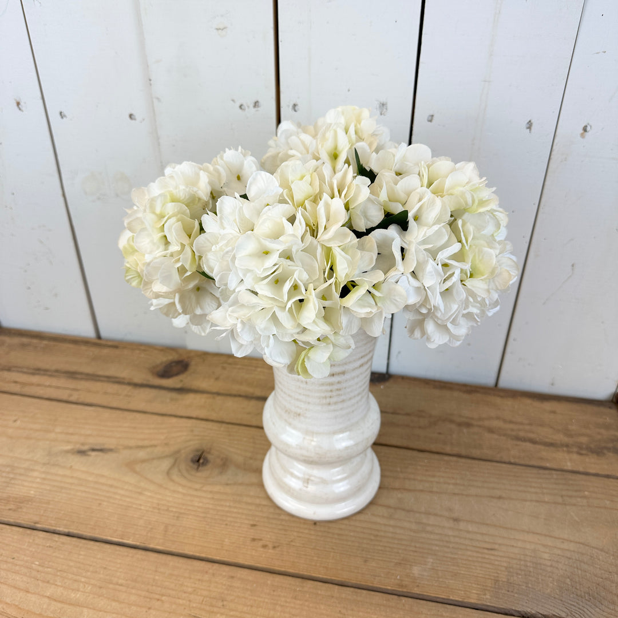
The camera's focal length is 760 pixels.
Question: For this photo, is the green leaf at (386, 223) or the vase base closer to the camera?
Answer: green leaf

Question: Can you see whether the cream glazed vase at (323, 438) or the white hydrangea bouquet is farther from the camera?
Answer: cream glazed vase

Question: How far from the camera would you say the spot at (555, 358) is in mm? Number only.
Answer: 935

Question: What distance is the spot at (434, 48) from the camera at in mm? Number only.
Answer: 791

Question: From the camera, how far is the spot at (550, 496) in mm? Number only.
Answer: 799

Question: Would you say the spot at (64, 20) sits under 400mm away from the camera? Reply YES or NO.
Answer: NO

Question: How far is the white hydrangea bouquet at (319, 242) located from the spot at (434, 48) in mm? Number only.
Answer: 320

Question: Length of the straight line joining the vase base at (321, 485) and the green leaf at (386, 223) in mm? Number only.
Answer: 290

